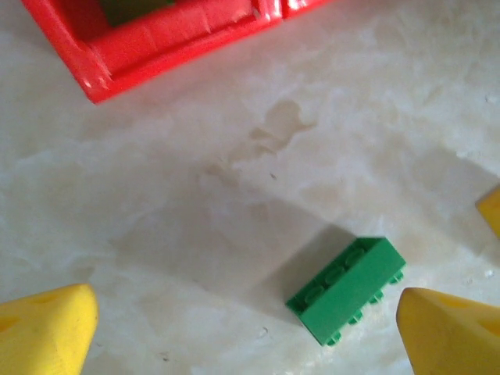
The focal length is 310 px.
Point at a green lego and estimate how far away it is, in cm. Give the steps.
Pixel: (329, 304)
Opposite edges: (306, 327), (394, 247)
Size in pixels = sqrt((394 - 306)^2 + (327 - 247)^2) = 119 px
Actual size ≈ 6.2 cm
Depth = focal length * actual size / size in pixels = 310 * 6.2 / 119 = 16.2 cm
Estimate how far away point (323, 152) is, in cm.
20.1
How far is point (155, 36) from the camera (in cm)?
15.9
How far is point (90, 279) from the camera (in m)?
0.17
